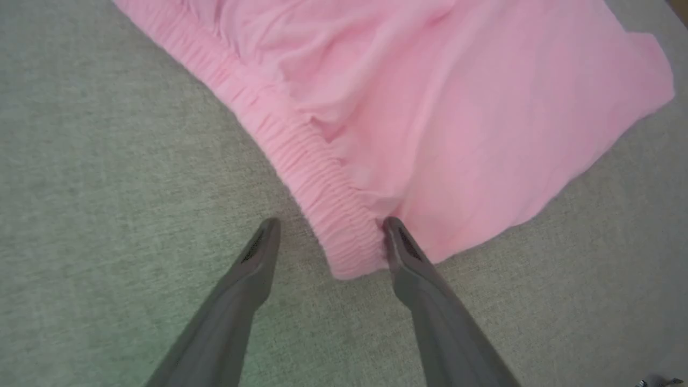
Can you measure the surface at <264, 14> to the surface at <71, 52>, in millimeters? 85 mm
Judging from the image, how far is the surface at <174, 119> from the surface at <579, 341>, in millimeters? 223 mm
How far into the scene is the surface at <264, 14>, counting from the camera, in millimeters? 115 mm
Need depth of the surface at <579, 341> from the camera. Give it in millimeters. 132 mm
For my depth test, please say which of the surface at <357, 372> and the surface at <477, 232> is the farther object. the surface at <477, 232>
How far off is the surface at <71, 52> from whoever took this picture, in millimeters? 108 mm
